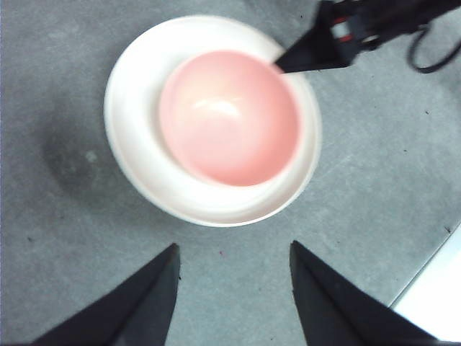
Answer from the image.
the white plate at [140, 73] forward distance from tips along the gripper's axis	8.2 inches.
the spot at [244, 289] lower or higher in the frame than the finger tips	Lower.
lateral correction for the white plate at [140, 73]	Left.
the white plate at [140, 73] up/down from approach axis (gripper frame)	Up by 2.0 inches.
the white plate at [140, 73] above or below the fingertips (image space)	Above.
